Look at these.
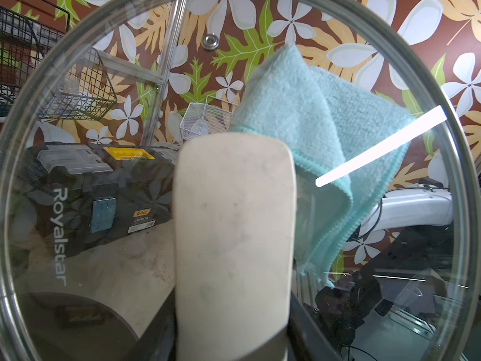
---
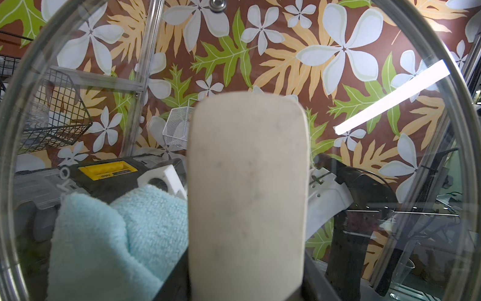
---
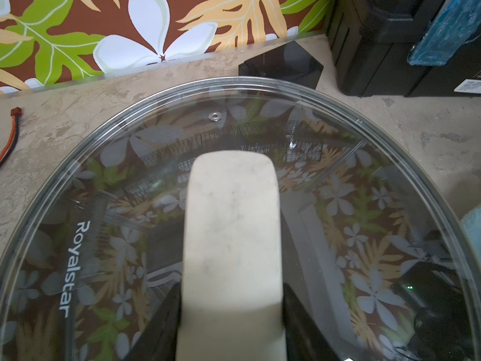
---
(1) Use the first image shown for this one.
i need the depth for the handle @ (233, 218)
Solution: approximately 6.3 centimeters
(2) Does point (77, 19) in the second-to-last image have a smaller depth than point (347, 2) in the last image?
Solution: yes
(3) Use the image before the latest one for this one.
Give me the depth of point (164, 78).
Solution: approximately 76.3 centimeters
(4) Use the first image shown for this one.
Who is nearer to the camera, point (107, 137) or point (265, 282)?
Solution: point (265, 282)
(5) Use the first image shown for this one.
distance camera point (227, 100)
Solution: approximately 72.1 centimeters
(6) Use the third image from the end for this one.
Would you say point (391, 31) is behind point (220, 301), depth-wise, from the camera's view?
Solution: yes
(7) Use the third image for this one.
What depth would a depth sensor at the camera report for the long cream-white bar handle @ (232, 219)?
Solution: approximately 8.9 centimeters
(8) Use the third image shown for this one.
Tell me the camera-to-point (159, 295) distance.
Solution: approximately 17.9 centimeters
